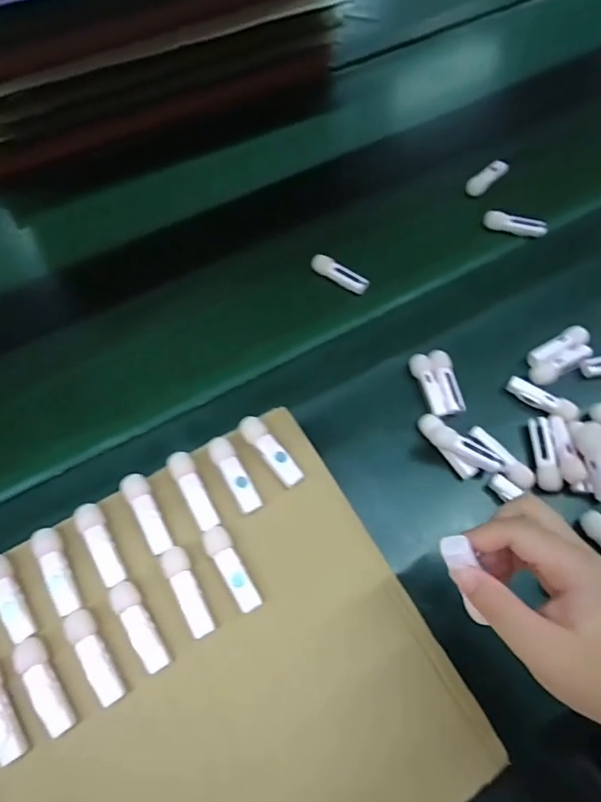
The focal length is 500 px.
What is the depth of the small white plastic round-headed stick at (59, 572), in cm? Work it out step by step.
Endpoints: (40, 529), (70, 613)
Physical size ≈ 6.5 cm
Size in the image = sqrt((70 - 40)^2 + (613 - 529)^2) = 89 px
Depth = focal length * physical size / size in the image = 500 * 6.5 / 89 = 36.5 cm
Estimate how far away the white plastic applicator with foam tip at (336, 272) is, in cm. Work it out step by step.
Endpoints: (311, 259), (367, 290)
Physical size ≈ 7.0 cm
Size in the image = sqrt((367 - 311)^2 + (290 - 259)^2) = 64 px
Depth = focal length * physical size / size in the image = 500 * 7.0 / 64 = 54.7 cm
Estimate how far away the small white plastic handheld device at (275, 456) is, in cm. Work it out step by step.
Endpoints: (244, 418), (297, 484)
Physical size ≈ 6.8 cm
Size in the image = sqrt((297 - 244)^2 + (484 - 418)^2) = 85 px
Depth = focal length * physical size / size in the image = 500 * 6.8 / 85 = 40.0 cm
